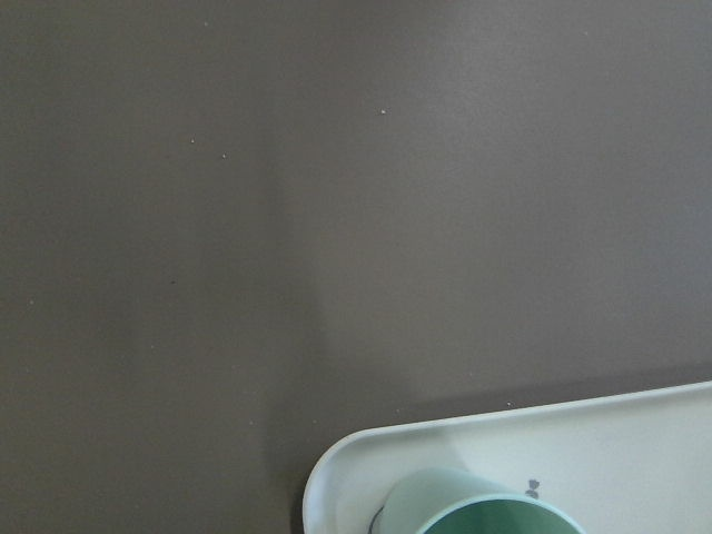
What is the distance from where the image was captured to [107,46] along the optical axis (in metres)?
0.267

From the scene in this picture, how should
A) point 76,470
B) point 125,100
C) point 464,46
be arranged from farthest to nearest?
point 464,46, point 125,100, point 76,470

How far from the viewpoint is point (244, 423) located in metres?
0.249

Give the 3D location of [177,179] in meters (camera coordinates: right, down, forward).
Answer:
(-0.090, -0.046, 0.261)

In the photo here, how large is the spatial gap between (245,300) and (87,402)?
8.7 centimetres

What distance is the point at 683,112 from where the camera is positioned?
29.7cm

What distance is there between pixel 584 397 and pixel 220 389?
18.5cm

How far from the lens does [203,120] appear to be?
0.876 ft

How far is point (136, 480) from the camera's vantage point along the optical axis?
0.241 metres

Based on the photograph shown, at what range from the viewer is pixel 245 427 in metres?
0.249

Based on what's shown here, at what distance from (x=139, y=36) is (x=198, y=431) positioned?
0.204 meters

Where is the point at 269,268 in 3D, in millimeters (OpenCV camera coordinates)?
(-44, -1, 261)

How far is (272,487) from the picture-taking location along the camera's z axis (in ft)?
0.809

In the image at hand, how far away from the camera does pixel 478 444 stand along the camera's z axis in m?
0.258

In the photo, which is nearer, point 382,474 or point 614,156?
point 382,474

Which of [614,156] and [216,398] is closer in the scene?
[216,398]

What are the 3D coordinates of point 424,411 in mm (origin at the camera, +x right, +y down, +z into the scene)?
(34, 71, 259)

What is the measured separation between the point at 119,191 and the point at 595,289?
0.826 feet

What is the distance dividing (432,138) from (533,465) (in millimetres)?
177

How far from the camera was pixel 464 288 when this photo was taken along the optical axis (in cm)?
27.0

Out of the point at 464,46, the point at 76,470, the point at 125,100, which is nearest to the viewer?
the point at 76,470

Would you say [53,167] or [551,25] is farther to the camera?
[551,25]

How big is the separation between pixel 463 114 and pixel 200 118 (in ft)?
0.458
